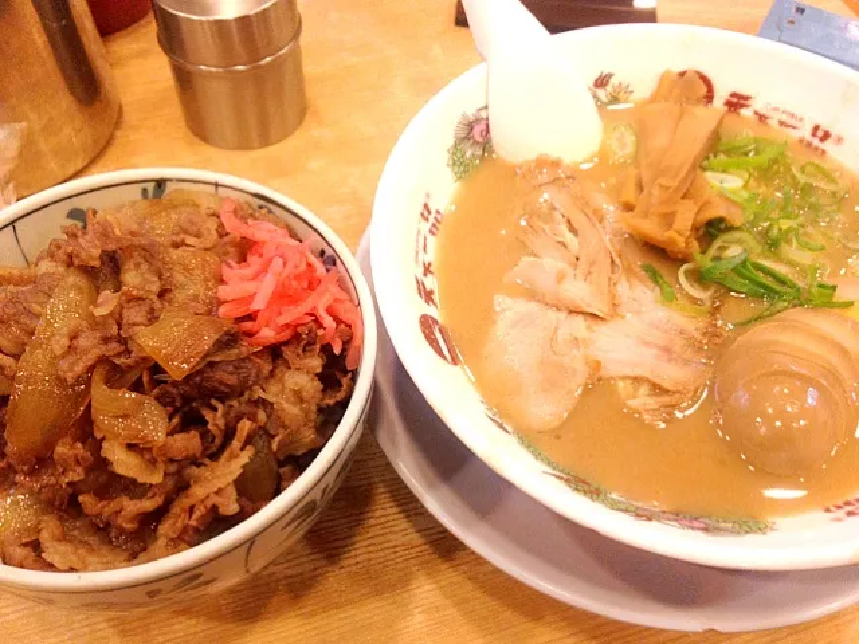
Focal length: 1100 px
The 3D distance between the surface at (181, 279) and the red pickled ginger at (285, 290) comes to 0.032 meters.
The 3D distance between the sliced chashu pork at (585, 322) and the green onion pile at (772, 224) comes to 0.086 meters.
The 3D distance between the surface at (150, 392) and the surface at (349, 156) comes to 0.192 meters.
From the viewpoint of this photo, the green onion pile at (772, 224) is 0.407 meters away.
The range from the camera to the sliced chashu pork at (585, 322) is 0.381 meters.
Relative to the camera, the red pickled ginger at (285, 290) sits at a depth of 0.341 meters.
The picture puts the surface at (66, 381) at a depth of 0.315 meters.
The depth at the surface at (150, 392) is 0.322 meters.
